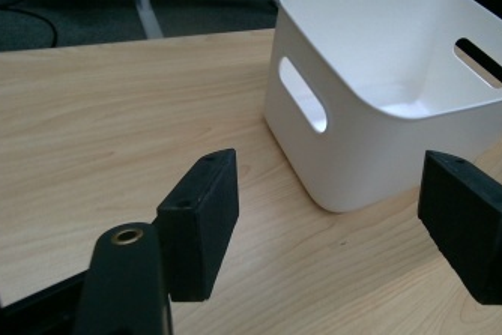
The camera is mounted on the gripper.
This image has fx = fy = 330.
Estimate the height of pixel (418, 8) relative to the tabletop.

12.1 cm

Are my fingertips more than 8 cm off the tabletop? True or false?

true

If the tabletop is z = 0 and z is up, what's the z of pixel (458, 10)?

13.1 cm

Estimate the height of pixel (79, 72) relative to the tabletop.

0.0 cm

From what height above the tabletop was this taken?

27.6 cm

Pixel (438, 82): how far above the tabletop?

4.7 cm

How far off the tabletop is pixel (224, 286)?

0.0 cm

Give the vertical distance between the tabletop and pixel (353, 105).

13.9 cm

